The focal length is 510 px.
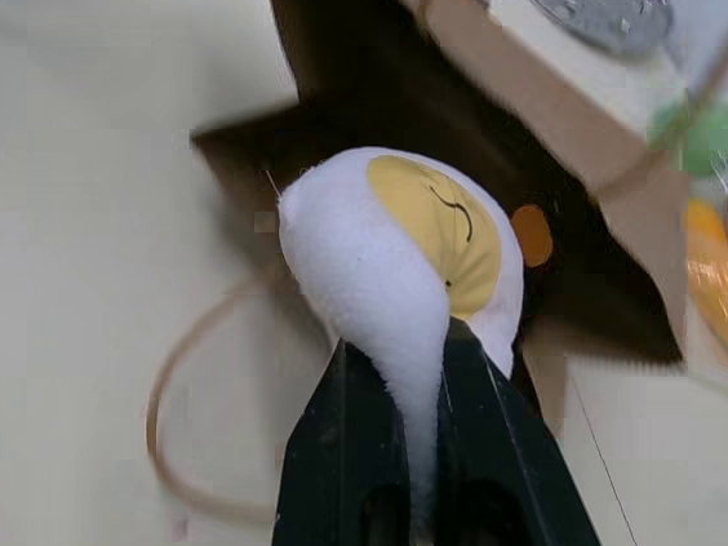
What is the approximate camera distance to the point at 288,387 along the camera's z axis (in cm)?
22.8

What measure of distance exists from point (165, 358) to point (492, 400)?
7.06 inches

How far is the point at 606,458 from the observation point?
0.913 feet

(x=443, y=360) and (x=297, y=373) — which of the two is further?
(x=297, y=373)

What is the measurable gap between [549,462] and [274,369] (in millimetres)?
181

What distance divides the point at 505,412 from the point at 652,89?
54.0 cm

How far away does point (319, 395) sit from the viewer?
6.6 centimetres

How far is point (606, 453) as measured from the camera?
0.280 metres

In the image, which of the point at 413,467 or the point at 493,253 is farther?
the point at 493,253

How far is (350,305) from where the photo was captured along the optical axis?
7.0cm

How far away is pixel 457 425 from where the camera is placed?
62mm

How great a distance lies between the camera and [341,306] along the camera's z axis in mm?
71

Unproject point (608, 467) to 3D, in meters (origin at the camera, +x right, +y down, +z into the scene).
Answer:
(0.132, 0.106, 0.276)

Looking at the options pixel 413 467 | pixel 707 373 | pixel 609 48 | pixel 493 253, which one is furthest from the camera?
pixel 609 48

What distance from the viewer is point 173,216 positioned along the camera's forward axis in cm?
24.4

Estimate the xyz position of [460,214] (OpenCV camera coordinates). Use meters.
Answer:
(0.021, -0.013, 0.113)
